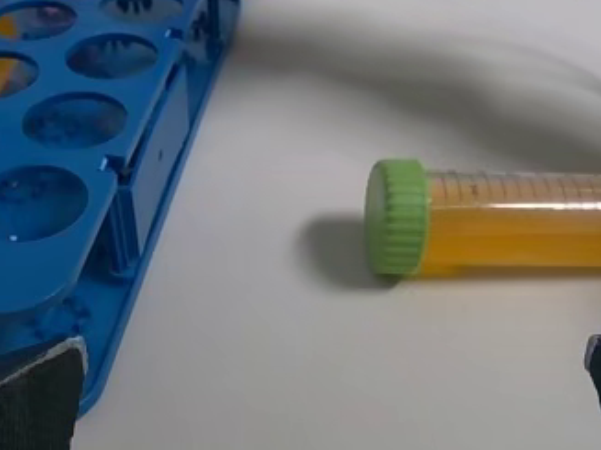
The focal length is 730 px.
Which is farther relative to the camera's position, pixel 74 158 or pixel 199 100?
pixel 199 100

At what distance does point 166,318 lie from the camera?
215 mm

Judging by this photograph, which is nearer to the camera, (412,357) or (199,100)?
(412,357)

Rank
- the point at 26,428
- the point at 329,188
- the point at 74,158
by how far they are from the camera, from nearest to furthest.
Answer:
the point at 26,428 < the point at 74,158 < the point at 329,188

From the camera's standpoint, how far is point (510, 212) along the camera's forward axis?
0.218m

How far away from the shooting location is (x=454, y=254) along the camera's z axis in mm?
221

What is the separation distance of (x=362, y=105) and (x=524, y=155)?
0.069 metres

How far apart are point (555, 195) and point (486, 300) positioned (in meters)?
0.038

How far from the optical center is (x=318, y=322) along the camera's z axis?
0.218 meters

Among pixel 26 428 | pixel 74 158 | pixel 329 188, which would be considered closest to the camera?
pixel 26 428

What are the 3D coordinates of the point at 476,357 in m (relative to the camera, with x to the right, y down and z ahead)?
(0.052, 0.039, 0.212)

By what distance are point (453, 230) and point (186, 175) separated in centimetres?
10.2

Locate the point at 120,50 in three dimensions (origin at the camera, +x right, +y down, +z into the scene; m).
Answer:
(-0.059, -0.057, 0.240)

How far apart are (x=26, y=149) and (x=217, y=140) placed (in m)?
0.103

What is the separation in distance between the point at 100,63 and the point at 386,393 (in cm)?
14.0

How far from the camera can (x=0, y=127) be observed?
0.197 m

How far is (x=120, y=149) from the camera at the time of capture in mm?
191

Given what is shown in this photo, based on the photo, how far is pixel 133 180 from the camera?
0.661 feet

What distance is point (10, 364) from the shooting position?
8.3 centimetres

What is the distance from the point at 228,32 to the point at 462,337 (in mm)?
192

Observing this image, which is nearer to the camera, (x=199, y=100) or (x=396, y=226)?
(x=396, y=226)

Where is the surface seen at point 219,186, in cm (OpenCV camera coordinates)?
(-2.9, -1.4, 26.4)

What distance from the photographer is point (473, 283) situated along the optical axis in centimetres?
23.4
